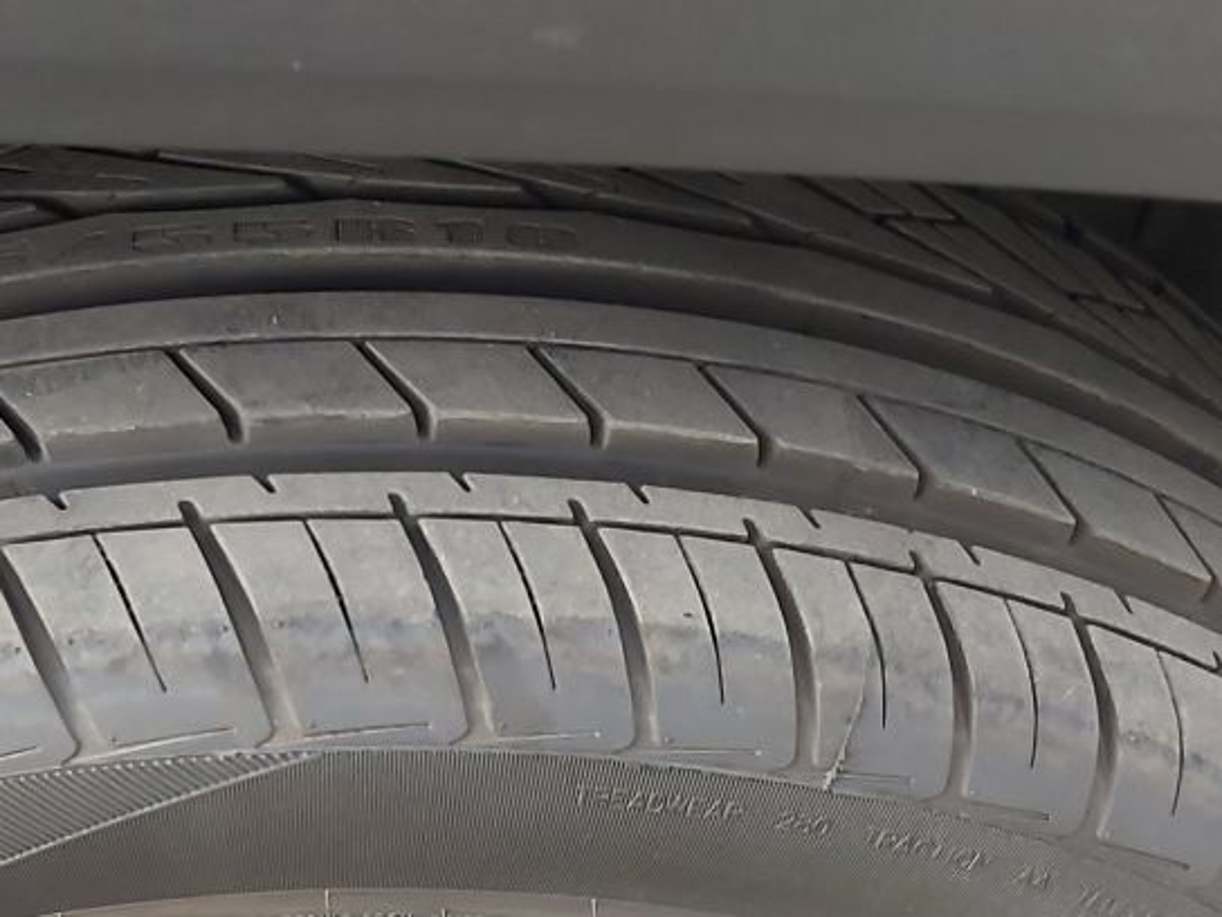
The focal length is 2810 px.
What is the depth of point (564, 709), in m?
0.684
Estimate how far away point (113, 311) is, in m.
0.713
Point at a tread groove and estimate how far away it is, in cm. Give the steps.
Pixel: (623, 625)
Edges: (582, 502), (657, 738)
Span in pixels = √((657 − 582)² + (738 − 502)²) = 248 px
Physical span ≈ 6.0 cm
Depth = focal length × physical span ÷ span in pixels = 2810 × 6.0 ÷ 248 = 68.0 cm
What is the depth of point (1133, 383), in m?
0.770
